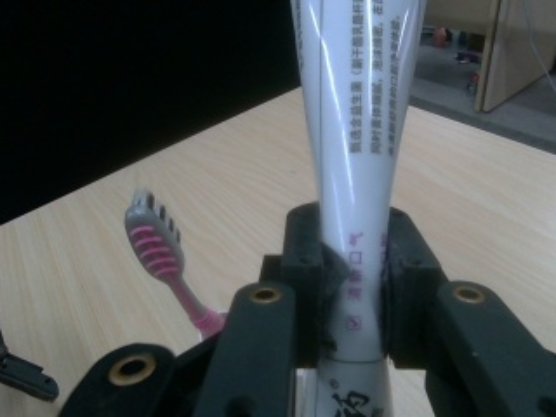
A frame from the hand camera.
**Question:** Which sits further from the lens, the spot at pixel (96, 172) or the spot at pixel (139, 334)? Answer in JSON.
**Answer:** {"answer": "spot at pixel (96, 172)"}

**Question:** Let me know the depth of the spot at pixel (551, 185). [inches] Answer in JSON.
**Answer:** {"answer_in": 13.6}

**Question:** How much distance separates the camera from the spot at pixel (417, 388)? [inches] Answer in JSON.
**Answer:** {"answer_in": 9.2}

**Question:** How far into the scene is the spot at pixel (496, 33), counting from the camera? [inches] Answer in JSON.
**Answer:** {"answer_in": 58.7}

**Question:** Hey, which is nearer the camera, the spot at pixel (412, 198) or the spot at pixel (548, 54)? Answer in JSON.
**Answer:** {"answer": "spot at pixel (412, 198)"}

